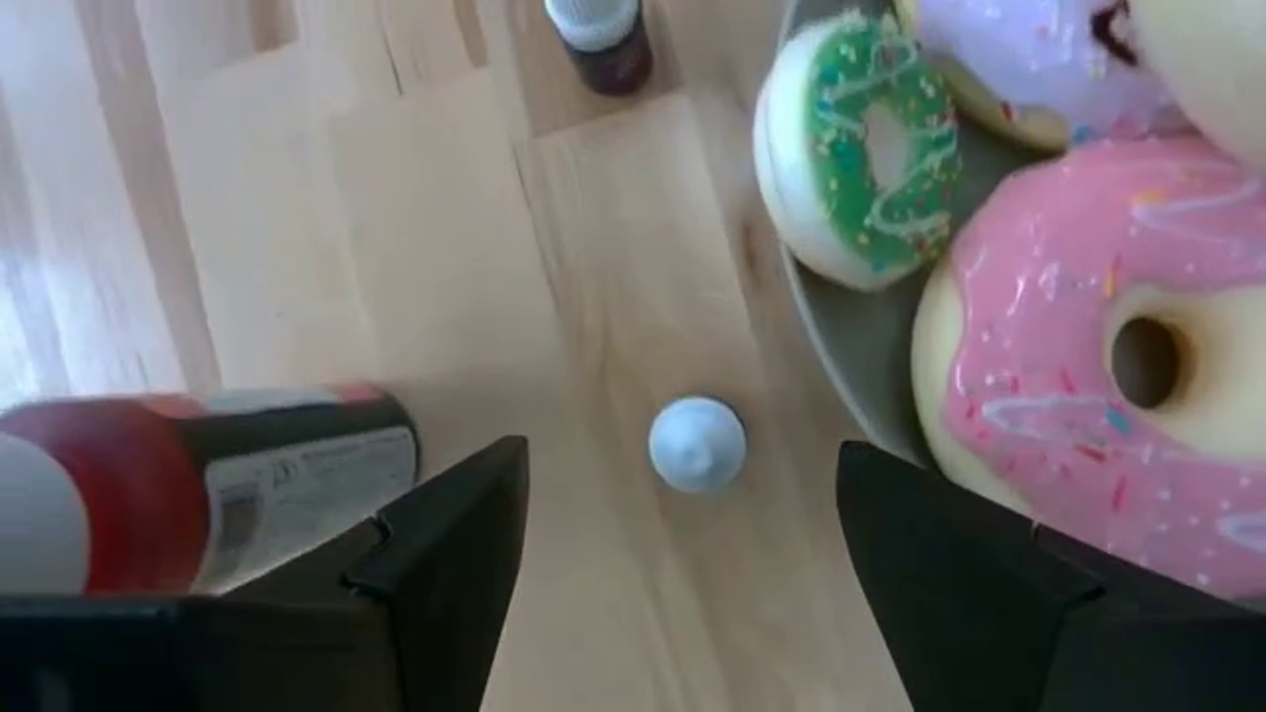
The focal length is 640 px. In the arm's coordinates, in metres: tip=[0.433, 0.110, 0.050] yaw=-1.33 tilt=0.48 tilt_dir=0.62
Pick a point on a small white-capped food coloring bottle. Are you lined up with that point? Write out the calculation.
Small white-capped food coloring bottle: at (697, 444)
Going straight down, the gripper lands at: (697, 473)
Offset right in the image ≈ 0.000 m
Offset up in the image ≈ 0.005 m
Image right, in the arm's axes = (cos(yaw), sin(yaw)) = (cos(-1.33), sin(-1.33)) = (0.238, -0.971)
Image up, in the arm's axes = (-sin(yaw), cos(yaw)) = (0.971, 0.238)
Move = offset right * image right + offset up * image up = 0.000 * (0.238, -0.971) + 0.005 * (0.971, 0.238) = (0.005, 0.001) m
Target = tip + move = (0.433, 0.110) + (0.005, 0.001) = (0.438, 0.111) m
Distance to move = sqrt(0.005^2 + 0.001^2) = 0.005 m
Lined up (within 0.02 m)? 0.005 < 0.02, so yes
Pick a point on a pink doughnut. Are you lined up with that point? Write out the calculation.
Pink doughnut: at (1108, 376)
Going straight down, the gripper lands at: (697, 473)
Offset right in the image ≈ 0.069 m
Offset up in the image ≈ 0.016 m
Image right, in the arm's axes = (cos(yaw), sin(yaw)) = (cos(-1.33), sin(-1.33)) = (0.238, -0.971)
Image up, in the arm's axes = (-sin(yaw), cos(yaw)) = (0.971, 0.238)
Move = offset right * image right + offset up * image up = 0.069 * (0.238, -0.971) + 0.016 * (0.971, 0.238) = (0.032, -0.063) m
Target = tip + move = (0.433, 0.110) + (0.032, -0.063) = (0.465, 0.047) m
Distance to move = sqrt(0.032^2 + (-0.063)^2) = 0.071 m
Lined up (within 0.02 m)? 0.071 >= 0.02, so no
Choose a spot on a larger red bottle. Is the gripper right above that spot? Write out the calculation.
Larger red bottle: at (198, 485)
Going straight down, the gripper lands at: (697, 473)
Offset right in the image ≈ -0.069 m
Offset up in the image ≈ 0.000 m
Image right, in the arm's axes = (cos(yaw), sin(yaw)) = (cos(-1.33), sin(-1.33)) = (0.238, -0.971)
Image up, in the arm's axes = (-sin(yaw), cos(yaw)) = (0.971, 0.238)
Move = offset right * image right + offset up * image up = -0.069 * (0.238, -0.971) + 0.000 * (0.971, 0.238) = (-0.016, 0.067) m
Target = tip + move = (0.433, 0.110) + (-0.016, 0.067) = (0.417, 0.177) m
Distance to move = sqrt((-0.016)^2 + 0.067^2) = 0.069 m
Lined up (within 0.02 m)? 0.069 >= 0.02, so no
